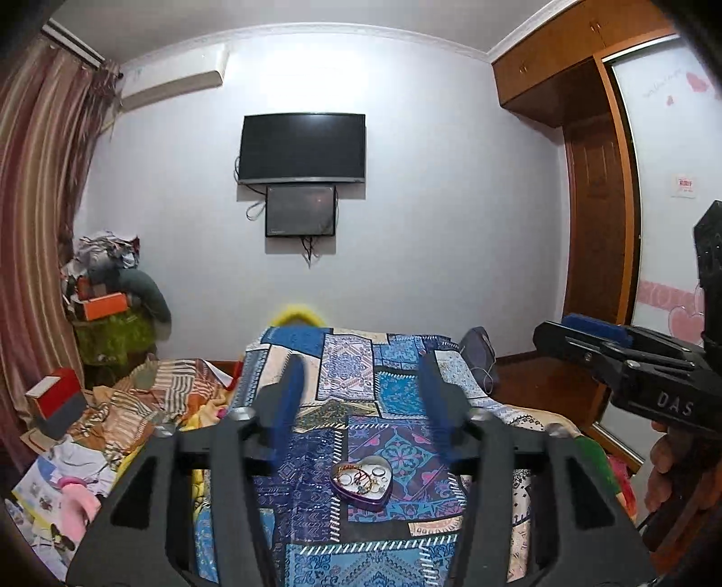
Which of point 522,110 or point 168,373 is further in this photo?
point 522,110

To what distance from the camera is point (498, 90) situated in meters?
1.526

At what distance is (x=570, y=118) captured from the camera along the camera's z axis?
4.605 ft

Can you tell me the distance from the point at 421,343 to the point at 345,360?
0.297m

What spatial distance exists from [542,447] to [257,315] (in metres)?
1.686

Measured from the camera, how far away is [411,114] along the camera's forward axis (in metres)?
1.508

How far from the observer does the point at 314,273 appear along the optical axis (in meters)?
1.610

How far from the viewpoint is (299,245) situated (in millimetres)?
1566

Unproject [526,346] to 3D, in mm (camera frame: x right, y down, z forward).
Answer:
(1387, 467, 2004)

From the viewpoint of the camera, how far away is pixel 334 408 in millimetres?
608

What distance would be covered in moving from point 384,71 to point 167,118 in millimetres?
1494

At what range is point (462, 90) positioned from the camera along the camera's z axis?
4.969 feet

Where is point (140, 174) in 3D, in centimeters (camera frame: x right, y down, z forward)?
(-147.3, -77.5, 128.2)

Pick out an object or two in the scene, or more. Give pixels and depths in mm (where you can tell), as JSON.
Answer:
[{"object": "TV", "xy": [301, 148], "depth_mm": 1390}, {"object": "patchwork bedspread", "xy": [348, 375], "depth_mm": 827}, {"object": "wooden wardrobe", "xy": [596, 249], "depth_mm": 1514}, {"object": "purple heart-shaped tin", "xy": [361, 484], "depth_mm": 348}, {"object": "cluttered stand", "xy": [113, 316]}]

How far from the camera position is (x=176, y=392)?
0.831 metres

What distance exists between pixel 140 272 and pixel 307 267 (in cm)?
104.8

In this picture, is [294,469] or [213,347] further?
[213,347]

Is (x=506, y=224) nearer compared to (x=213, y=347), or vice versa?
(x=213, y=347)
